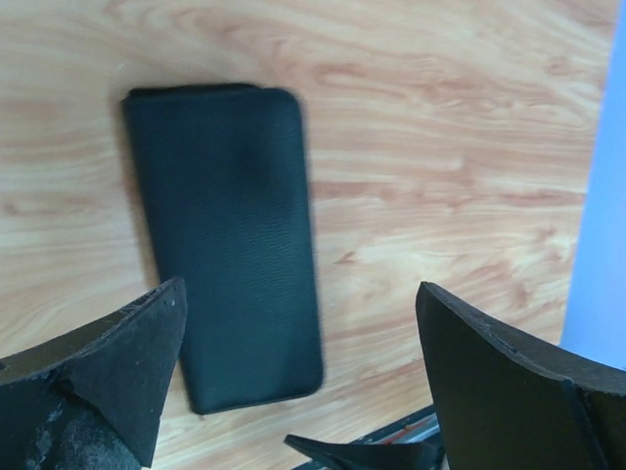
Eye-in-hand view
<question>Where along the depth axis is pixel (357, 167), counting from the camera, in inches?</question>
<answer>15.0 inches</answer>
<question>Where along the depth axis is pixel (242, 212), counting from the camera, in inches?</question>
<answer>11.7 inches</answer>
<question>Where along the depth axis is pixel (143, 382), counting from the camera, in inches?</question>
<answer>4.1 inches</answer>
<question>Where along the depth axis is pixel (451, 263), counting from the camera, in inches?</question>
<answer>19.5 inches</answer>
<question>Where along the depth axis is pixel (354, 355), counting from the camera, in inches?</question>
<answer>16.7 inches</answer>
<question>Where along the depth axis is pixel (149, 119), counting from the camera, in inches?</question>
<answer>10.1 inches</answer>
